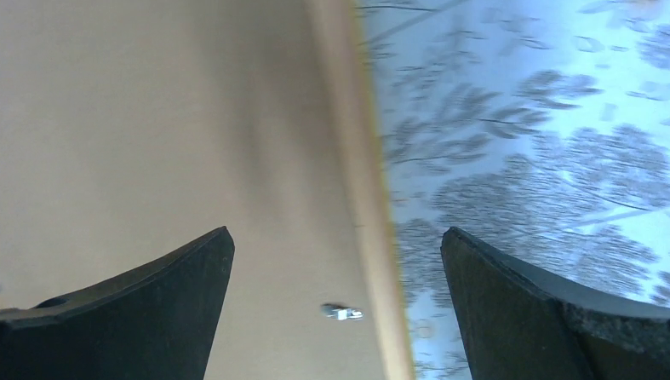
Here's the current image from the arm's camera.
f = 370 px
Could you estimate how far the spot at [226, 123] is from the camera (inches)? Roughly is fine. 8 in
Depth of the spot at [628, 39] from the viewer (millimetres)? 149 mm
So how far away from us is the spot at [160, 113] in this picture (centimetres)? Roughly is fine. 21 cm
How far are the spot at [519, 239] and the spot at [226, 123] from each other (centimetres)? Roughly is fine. 17 cm
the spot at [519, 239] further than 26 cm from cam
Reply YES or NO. NO
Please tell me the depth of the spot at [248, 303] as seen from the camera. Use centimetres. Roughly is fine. 25 cm
